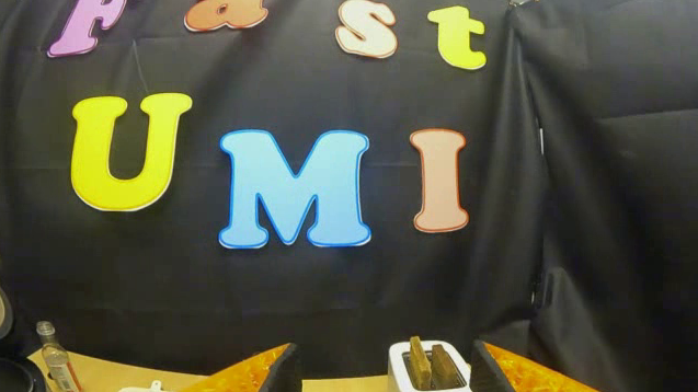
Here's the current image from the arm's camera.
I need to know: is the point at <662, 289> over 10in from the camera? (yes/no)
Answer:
Yes
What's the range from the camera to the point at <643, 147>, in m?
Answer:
0.619m
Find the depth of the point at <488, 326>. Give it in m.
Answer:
0.860m
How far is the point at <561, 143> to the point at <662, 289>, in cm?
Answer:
55.1cm
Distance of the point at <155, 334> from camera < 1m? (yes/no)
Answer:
Yes
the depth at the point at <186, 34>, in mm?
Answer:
788mm
